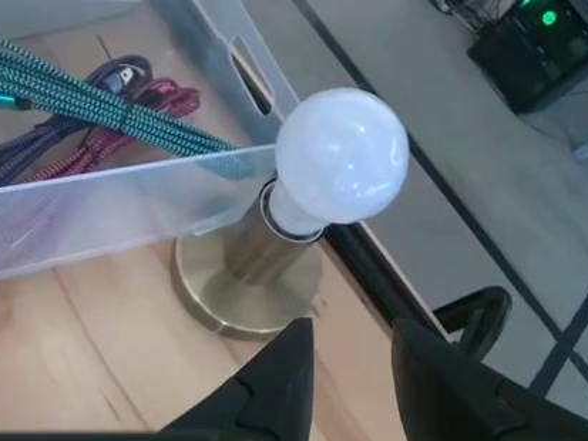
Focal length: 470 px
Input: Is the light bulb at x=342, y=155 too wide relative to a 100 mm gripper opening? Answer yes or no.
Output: No
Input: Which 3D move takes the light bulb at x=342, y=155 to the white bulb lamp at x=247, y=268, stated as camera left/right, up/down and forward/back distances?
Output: Left by 50 mm, down by 47 mm, forward by 82 mm
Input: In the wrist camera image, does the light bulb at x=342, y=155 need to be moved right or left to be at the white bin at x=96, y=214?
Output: Left
